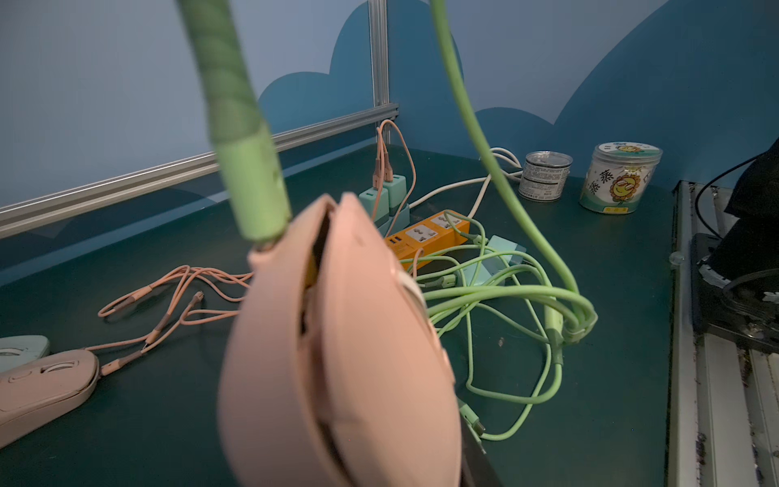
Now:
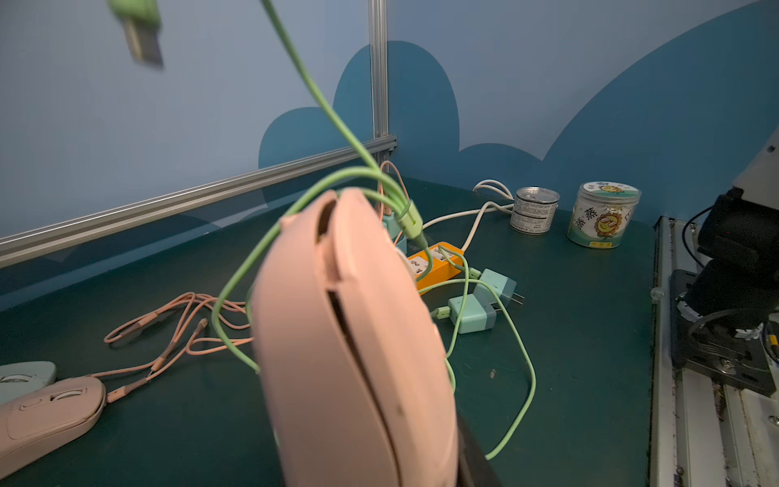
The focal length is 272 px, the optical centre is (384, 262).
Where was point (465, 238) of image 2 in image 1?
[471, 205]
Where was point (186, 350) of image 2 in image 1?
[181, 321]
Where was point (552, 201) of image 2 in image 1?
[565, 165]
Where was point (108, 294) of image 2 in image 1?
[102, 269]
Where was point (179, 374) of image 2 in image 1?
[176, 347]
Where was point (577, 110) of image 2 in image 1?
[594, 65]
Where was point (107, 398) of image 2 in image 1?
[101, 371]
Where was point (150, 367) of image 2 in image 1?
[144, 340]
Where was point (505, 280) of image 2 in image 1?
[514, 246]
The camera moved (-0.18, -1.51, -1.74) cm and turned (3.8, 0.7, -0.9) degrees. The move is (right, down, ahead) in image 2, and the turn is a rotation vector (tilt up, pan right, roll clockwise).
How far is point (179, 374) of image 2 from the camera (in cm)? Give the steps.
Match in image 1: (176, 347)
Lens distortion: small, but non-square pixels can throw off triangulation
Depth by eye ≈ 28.2 cm
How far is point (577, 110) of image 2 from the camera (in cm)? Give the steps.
Match in image 1: (594, 65)
Lens distortion: small, but non-square pixels can throw off triangulation
Depth by eye ≈ 55.0 cm
